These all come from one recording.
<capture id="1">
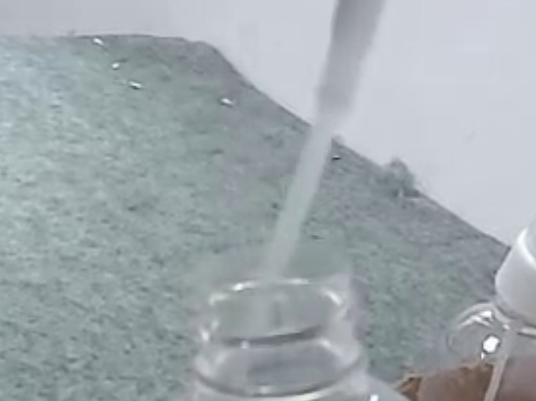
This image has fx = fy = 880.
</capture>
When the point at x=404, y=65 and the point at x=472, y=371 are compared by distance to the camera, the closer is the point at x=472, y=371.
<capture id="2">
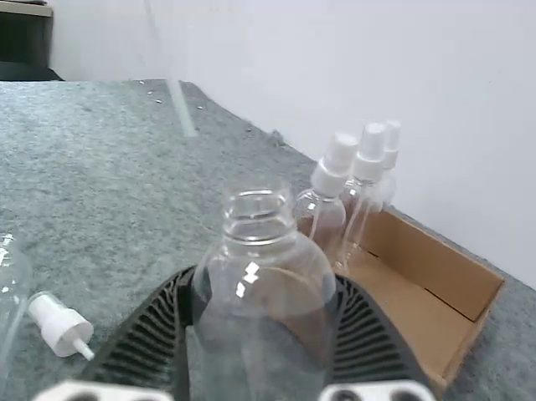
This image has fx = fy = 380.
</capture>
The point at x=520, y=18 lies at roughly 36cm from the camera.
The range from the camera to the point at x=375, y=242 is 38cm.
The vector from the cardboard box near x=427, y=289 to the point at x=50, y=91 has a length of 56cm.
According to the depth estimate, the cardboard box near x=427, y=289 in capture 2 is 36cm from the camera.
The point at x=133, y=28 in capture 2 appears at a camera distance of 81cm.
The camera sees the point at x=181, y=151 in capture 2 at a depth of 49cm.
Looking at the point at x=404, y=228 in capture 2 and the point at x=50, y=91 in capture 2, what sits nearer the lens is the point at x=404, y=228 in capture 2.
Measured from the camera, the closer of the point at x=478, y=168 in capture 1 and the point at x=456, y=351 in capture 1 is the point at x=456, y=351 in capture 1.
